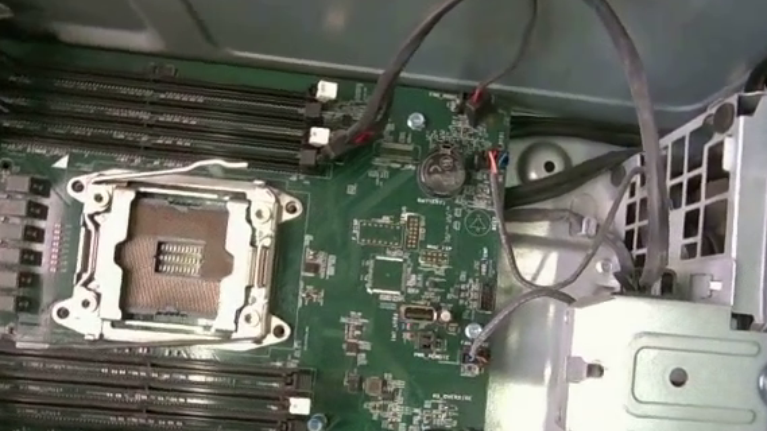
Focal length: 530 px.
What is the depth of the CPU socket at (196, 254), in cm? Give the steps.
Physical size ≈ 8.3 cm
Edges: (80, 243), (273, 262)
Size in pixels = √((273 - 80)² + (262 - 243)²) = 194 px
Depth = focal length · physical size / size in pixels = 530 · 8.3 / 194 = 22.7 cm
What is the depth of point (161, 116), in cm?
23.7
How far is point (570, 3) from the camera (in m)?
0.17
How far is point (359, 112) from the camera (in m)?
0.24
